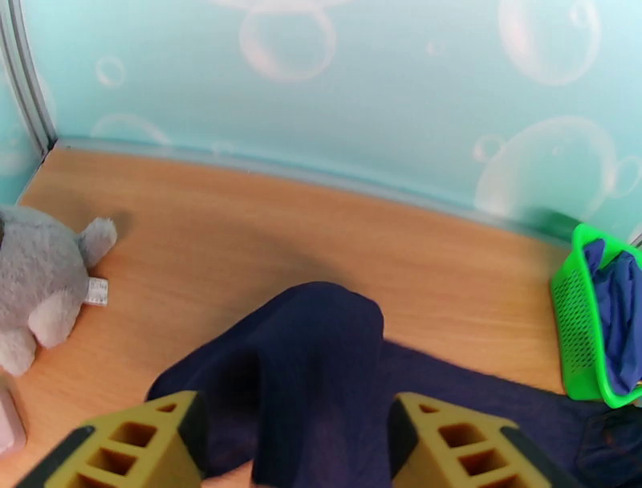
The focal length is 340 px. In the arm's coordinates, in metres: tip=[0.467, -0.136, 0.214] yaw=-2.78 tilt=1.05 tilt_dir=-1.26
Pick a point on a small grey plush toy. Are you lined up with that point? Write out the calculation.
Small grey plush toy: pixel (45, 258)
Spot straight below the gripper: (279, 429)
Gap right in the picture ≈ -0.207 m
Gap up in the picture ≈ 0.103 m
Picture right, in the arm's axes = (cos(yaw), sin(yaw)) = (cos(-2.78), sin(-2.78)) = (-0.935, -0.354)
Picture up, in the arm's axes = (-sin(yaw), cos(yaw)) = (0.354, -0.935)
Move = gap right × picture right + gap up × picture up = -0.207 × (-0.935, -0.354) + 0.103 × (0.354, -0.935) = (0.230, -0.023) m
Target = tip + move = (0.467, -0.136) + (0.230, -0.023) = (0.697, -0.159) m
Distance to move = √(0.230² + (-0.023)²) = 0.231 m
Lined up (within 0.02 m)? 0.231 ≥ 0.02, so no
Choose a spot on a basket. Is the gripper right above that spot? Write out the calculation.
Basket: pixel (574, 334)
Spot straight below the gripper: (279, 429)
Gap right in the picture ≈ 0.375 m
Gap up in the picture ≈ 0.064 m
Picture right, in the arm's axes = (cos(yaw), sin(yaw)) = (cos(-2.78), sin(-2.78)) = (-0.935, -0.354)
Picture up, in the arm's axes = (-sin(yaw), cos(yaw)) = (0.354, -0.935)
Move = gap right × picture right + gap up × picture up = 0.375 × (-0.935, -0.354) + 0.064 × (0.354, -0.935) = (-0.328, -0.193) m
Target = tip + move = (0.467, -0.136) + (-0.328, -0.193) = (0.139, -0.329) m
Distance to move = √((-0.328)² + (-0.193)²) = 0.381 m
Lined up (within 0.02 m)? 0.381 ≥ 0.02, so no
